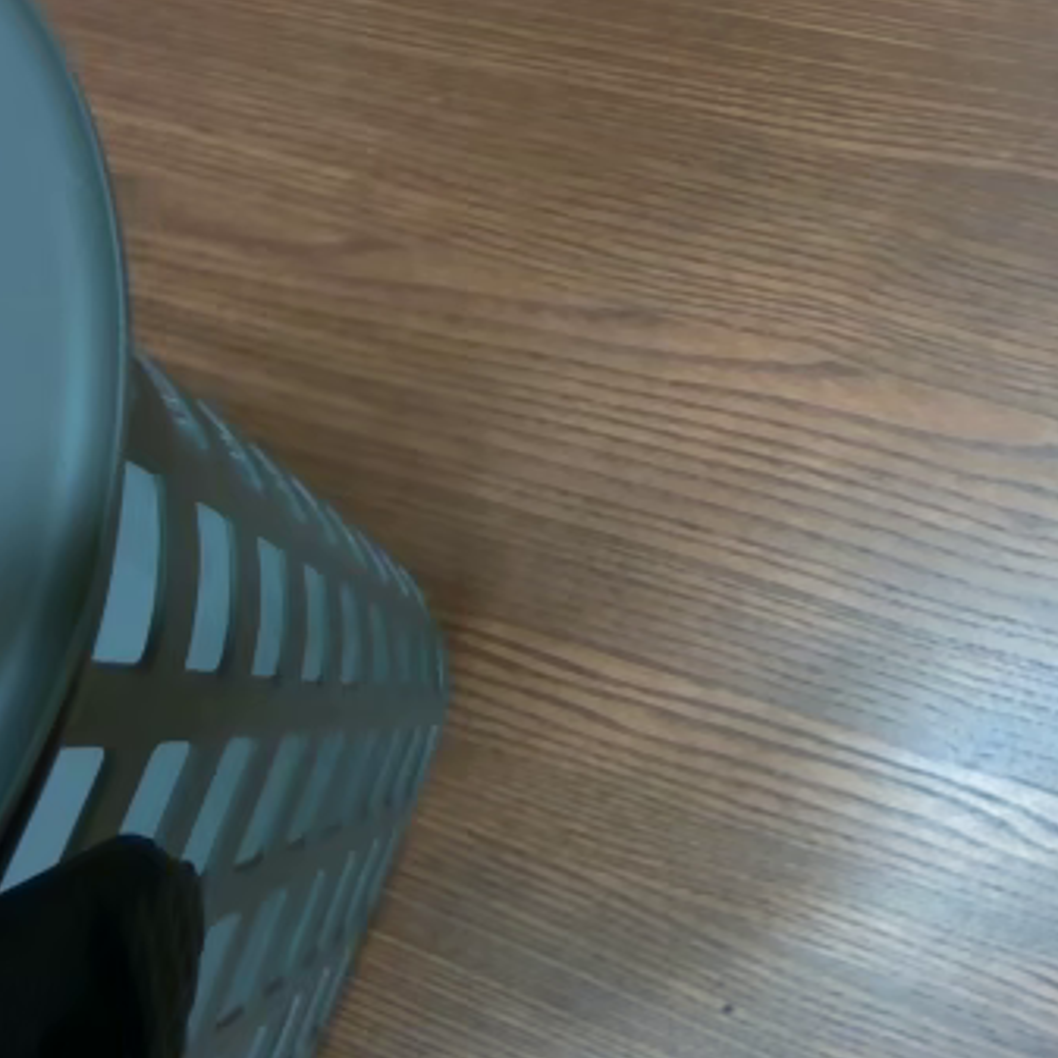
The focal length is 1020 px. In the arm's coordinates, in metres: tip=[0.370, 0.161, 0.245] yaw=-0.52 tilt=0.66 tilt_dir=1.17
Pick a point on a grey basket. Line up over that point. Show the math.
Grey basket: at (1, 566)
Spot straight below the gripper: (734, 787)
Gap right in the image ≈ -0.050 m
Gap up in the image ≈ 0.028 m
Image right, in the arm's axes = (cos(yaw), sin(yaw)) = (cos(-0.52), sin(-0.52)) = (0.868, -0.497)
Image up, in the arm's axes = (-sin(yaw), cos(yaw)) = (0.497, 0.868)
Move = gap right × image right + gap up × image up = -0.050 × (0.868, -0.497) + 0.028 × (0.497, 0.868) = (-0.029, 0.049) m
Goal = tip + move = (0.370, 0.161) + (-0.029, 0.049) = (0.341, 0.210) m
Distance to move = √((-0.029)² + 0.049²) = 0.057 m
Lined up before the move (within 0.02 m)? 0.057 ≥ 0.02, so no
